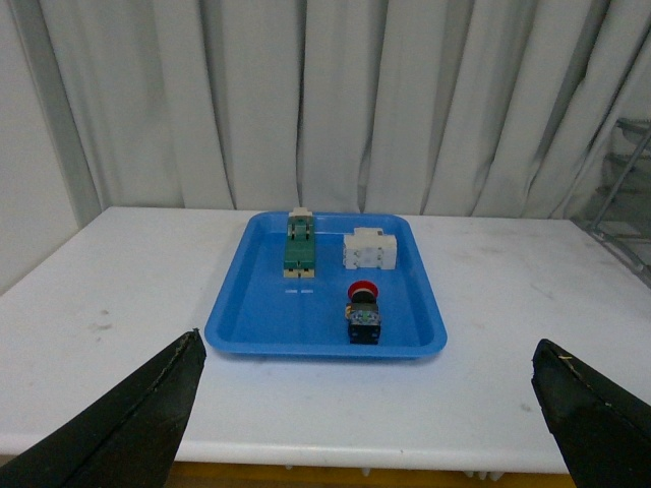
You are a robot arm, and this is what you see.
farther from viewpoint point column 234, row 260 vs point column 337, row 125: Point column 337, row 125
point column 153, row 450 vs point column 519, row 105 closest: Point column 153, row 450
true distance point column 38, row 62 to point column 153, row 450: 28 in
